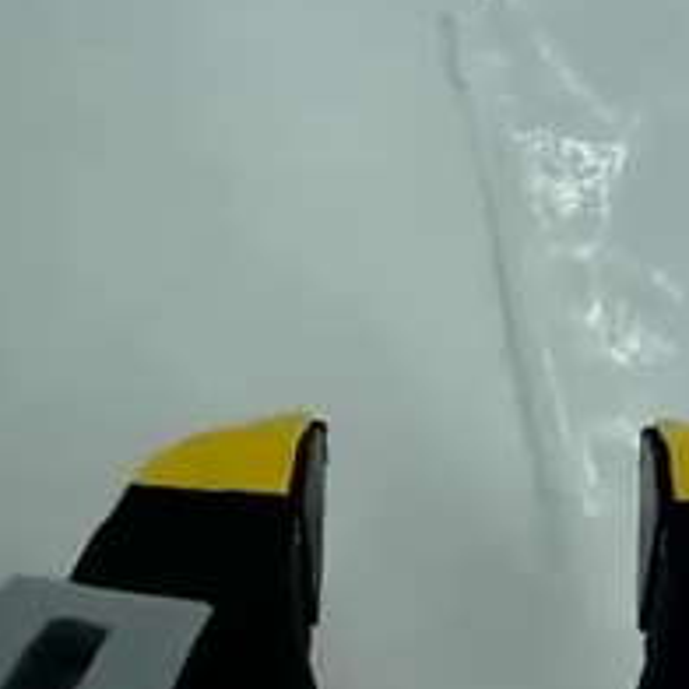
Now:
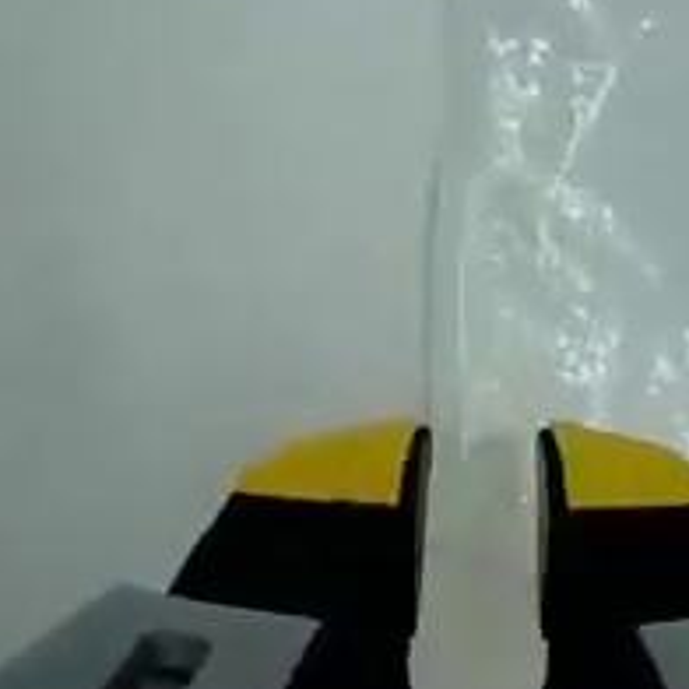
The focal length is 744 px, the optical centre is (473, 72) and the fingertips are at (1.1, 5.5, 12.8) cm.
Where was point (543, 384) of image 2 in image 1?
[630, 425]
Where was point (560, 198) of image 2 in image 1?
[603, 264]
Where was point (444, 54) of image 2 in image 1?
[471, 158]
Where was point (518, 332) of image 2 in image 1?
[597, 385]
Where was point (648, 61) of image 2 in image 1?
[650, 133]
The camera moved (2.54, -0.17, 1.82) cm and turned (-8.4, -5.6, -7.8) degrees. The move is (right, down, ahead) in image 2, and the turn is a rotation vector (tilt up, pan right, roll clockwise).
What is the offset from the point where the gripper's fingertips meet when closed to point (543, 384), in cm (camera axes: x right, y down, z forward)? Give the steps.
Match in image 1: (630, 425)
Lens distortion: significant, but it mostly cancels in the depth
Corrected for the turn = (630, 425) rotated by (8.4, 5.6, 7.8) degrees = (655, 327)
Disparity in x = 655 - 543 = 112 px
Pixels from centre = 655 - 473 = 182 px
Depth = (focal length * move right - pixels from centre * move ahead) / disparity = (744 * 2.54 - 182 * 1.82) / 112 = (1889.76 - 331.24) / 112 = 1558.52 / 112 = 13.9 cm
Right of the camera: about 1.4 cm
Down from the camera: about 6.2 cm
Offset = (right, down, depth) - fingertips = (1.4, 6.2, 13.9) - (1.1, 5.5, 12.8) = (0.3, 0.7, 1.1) cm
Would the fingertips close on that exact spot? maybe
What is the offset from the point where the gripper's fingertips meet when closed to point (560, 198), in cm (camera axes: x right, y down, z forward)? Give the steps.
Match in image 1: (603, 264)
Lens distortion: small
Corrected for the turn = (603, 264) rotated by (8.4, 5.6, 7.8) degrees = (655, 175)
Disparity in x = 655 - 560 = 95 px
Pixels from centre = 655 - 473 = 182 px
Depth = (focal length * move right - pixels from centre * move ahead) / disparity = (744 * 2.54 - 182 * 1.82) / 95 = (1889.76 - 331.24) / 95 = 1558.52 / 95 = 16.4 cm
Right of the camera = (x - centre x) * depth / focal length = (560 - 473) * 16.4 / 744 = 1.9 cm
Down from the camera = (y - centre y) * depth / focal length = (198 - 72) * 16.4 / 744 = 2.8 cm
Offset = (right, down, depth) - fingertips = (1.9, 2.8, 16.4) - (1.1, 5.5, 12.8) = (0.8, -2.7, 3.6) cm
Would the fingertips close on that exact spot? no
